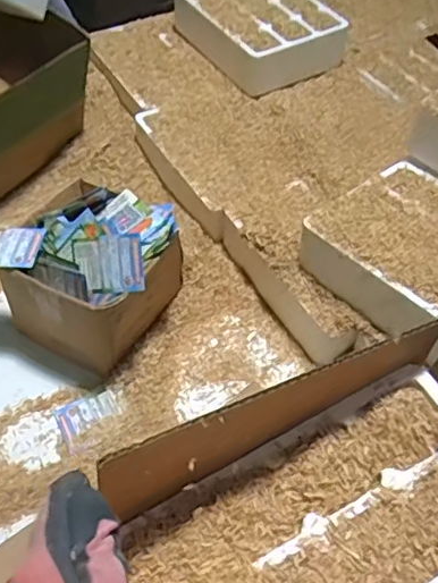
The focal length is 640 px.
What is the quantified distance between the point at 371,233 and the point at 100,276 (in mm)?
297

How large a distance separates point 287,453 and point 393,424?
7.0 cm

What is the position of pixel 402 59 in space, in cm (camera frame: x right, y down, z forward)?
(30.6, -38.7, 109.3)

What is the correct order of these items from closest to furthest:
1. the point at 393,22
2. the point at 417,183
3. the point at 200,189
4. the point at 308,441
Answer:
the point at 308,441 < the point at 417,183 < the point at 200,189 < the point at 393,22

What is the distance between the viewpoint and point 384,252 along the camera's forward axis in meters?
0.69

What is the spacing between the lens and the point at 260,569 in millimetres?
373

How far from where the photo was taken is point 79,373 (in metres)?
0.74

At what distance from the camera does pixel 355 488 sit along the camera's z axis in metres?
0.40

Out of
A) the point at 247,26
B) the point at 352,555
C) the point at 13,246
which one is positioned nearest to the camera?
the point at 352,555

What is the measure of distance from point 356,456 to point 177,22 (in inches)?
34.92

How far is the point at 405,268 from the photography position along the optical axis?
677 mm

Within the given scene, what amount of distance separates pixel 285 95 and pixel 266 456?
71.9 cm

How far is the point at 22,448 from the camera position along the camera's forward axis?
686 mm

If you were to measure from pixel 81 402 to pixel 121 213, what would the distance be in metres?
0.22

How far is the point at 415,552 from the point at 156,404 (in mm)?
394

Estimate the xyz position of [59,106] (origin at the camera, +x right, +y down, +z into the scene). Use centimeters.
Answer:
(-22.2, -25.8, 89.5)

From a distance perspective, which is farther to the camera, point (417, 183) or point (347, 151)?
point (347, 151)

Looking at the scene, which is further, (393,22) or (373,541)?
(393,22)

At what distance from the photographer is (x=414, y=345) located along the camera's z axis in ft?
1.35

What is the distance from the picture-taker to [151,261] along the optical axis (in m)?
0.70

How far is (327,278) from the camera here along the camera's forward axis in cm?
73.6

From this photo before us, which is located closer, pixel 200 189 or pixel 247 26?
pixel 200 189

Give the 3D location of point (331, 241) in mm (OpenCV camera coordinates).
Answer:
(123, -55, 703)
